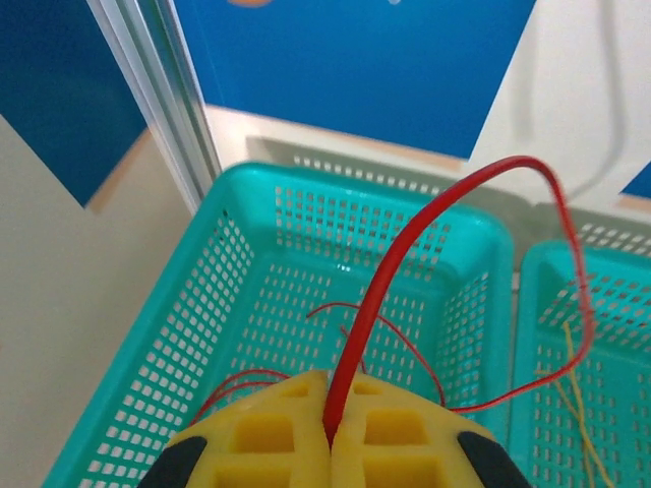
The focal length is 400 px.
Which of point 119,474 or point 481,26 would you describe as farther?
point 119,474

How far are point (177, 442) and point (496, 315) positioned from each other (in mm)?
276

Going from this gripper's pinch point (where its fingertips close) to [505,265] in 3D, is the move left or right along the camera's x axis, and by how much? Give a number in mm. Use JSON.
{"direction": "right", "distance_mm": 140}

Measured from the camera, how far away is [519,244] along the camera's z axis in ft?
1.35

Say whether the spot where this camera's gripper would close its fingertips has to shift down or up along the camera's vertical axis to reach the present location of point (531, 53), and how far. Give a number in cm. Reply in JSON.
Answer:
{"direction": "up", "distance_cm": 15.8}

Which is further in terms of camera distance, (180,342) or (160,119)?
(160,119)

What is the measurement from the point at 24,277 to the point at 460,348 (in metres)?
0.33

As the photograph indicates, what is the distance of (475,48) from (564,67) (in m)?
0.06

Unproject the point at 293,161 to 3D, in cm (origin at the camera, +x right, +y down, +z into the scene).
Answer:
(-3.4, -8.5, 41.5)

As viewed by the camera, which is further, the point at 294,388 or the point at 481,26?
the point at 481,26

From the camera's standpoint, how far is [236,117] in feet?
1.27

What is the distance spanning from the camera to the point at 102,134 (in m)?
0.32

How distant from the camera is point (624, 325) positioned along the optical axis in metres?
0.35

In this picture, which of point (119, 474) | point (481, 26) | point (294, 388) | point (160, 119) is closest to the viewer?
point (294, 388)

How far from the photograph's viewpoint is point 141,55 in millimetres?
316

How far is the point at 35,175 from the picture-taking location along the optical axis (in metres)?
0.27

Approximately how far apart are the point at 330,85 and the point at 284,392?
29.2 cm

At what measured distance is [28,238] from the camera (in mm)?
276

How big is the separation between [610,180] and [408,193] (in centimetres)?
16.0

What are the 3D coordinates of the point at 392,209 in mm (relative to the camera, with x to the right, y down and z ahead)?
(59, -30, 357)

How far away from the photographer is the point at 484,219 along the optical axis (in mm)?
337

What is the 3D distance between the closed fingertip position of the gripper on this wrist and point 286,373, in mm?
292

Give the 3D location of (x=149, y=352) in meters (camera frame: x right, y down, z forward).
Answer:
(-0.130, 0.080, 0.293)

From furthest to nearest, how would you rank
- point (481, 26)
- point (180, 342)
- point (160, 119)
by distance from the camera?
1. point (160, 119)
2. point (180, 342)
3. point (481, 26)

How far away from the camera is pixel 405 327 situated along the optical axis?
39.5 centimetres

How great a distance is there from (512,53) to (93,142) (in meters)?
0.31

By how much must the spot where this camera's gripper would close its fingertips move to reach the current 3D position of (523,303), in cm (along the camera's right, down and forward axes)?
(14.5, 1.0, 20.3)
